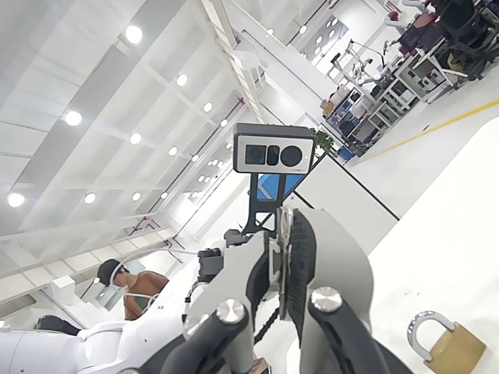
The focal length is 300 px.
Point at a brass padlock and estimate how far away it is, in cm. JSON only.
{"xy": [456, 353], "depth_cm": 23.1}
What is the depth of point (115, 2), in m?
2.997
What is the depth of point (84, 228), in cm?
533.8
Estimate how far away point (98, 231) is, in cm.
569.4
